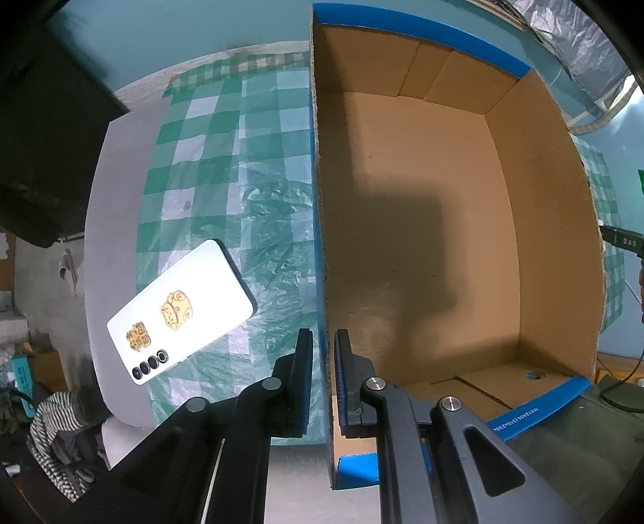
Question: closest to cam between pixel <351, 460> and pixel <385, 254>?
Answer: Pixel <351, 460>.

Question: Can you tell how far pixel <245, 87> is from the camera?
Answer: 20.9 cm.

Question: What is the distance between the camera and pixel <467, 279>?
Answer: 20.2 cm.

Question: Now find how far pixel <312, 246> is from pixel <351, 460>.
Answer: 15.7 cm.

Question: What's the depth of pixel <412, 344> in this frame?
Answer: 19.7 cm.

